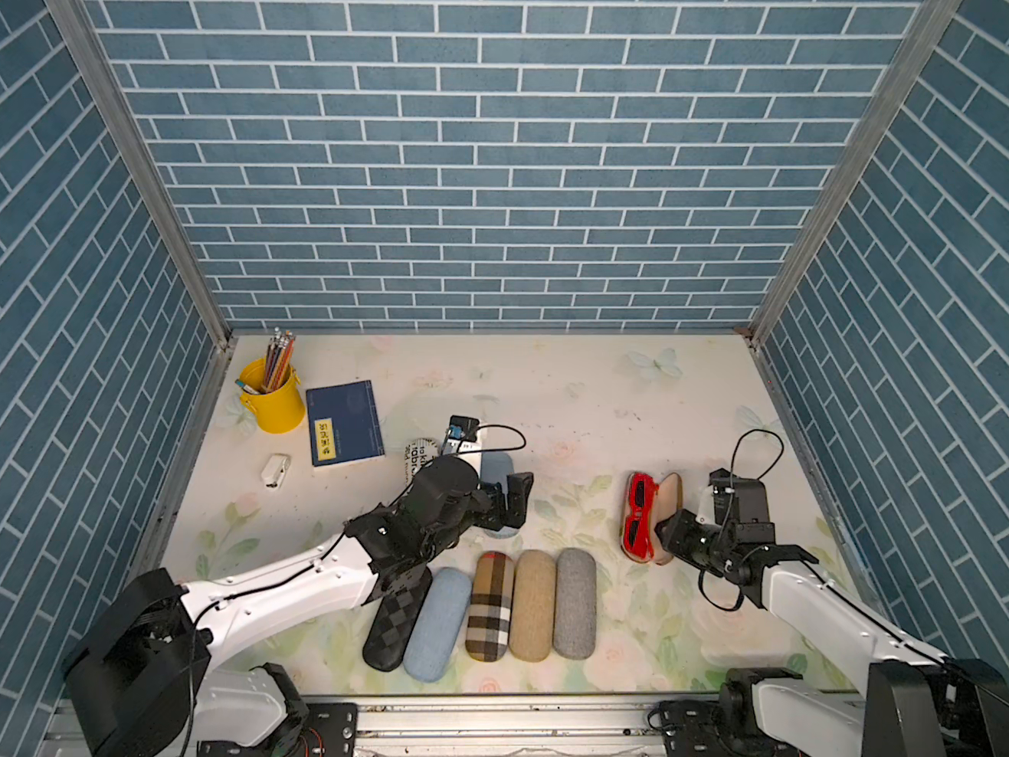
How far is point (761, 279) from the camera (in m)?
1.165
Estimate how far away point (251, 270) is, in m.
1.140
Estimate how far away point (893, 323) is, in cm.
88.0
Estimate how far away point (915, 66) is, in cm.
82.9
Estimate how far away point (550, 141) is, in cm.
93.2
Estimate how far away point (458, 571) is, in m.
0.887
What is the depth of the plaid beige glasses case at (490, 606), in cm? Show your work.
Edges: (488, 661), (493, 551)
Real size ≈ 15.4 cm
Size in pixels = √((493 - 488)² + (661 - 551)²) = 110 px
Focal length ≈ 560 px
Depth = focal length · real size / size in pixels = 560 · 15.4 / 110 = 78.4 cm
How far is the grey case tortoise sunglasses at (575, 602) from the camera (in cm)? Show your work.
Edges: (575, 548), (575, 657)
Real size ≈ 15.7 cm
Size in pixels = 657 - 548 = 109 px
Depth = focal length · real size / size in pixels = 560 · 15.7 / 109 = 80.7 cm
